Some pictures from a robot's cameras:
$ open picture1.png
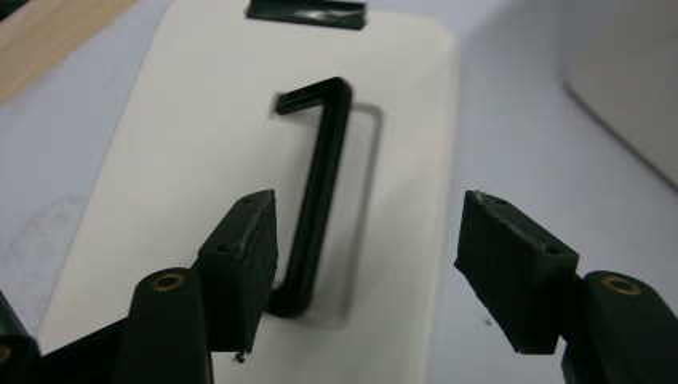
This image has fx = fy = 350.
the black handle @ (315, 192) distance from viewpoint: 0.152 m
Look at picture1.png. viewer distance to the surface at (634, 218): 0.182 m
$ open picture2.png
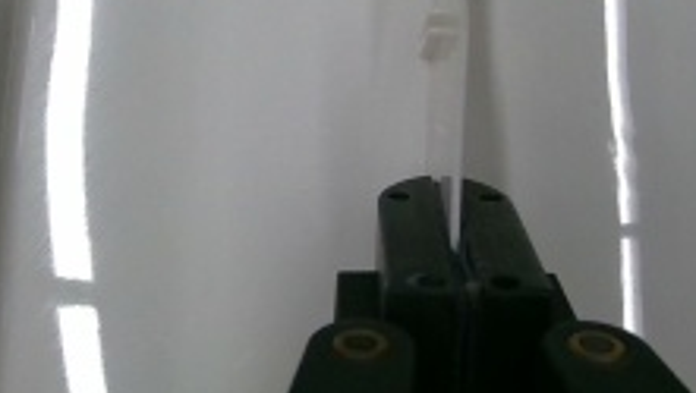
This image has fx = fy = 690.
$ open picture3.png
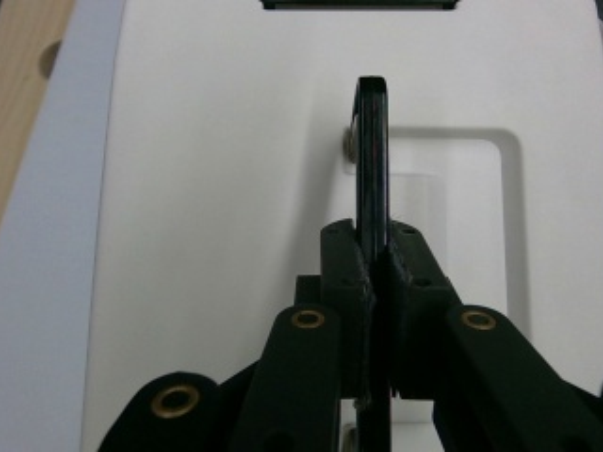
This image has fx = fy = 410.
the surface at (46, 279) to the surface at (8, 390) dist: 0.086 m
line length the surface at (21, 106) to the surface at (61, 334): 0.238 m
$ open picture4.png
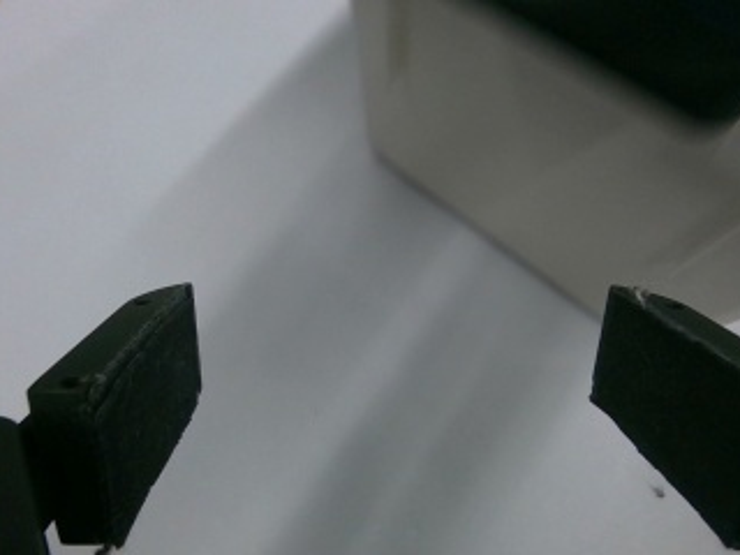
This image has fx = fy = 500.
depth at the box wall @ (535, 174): 0.164 m
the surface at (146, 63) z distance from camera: 0.262 m
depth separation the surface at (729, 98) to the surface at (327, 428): 0.094 m
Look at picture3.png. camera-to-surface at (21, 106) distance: 0.423 m
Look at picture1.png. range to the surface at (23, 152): 0.219 m
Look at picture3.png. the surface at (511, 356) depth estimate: 0.060 m
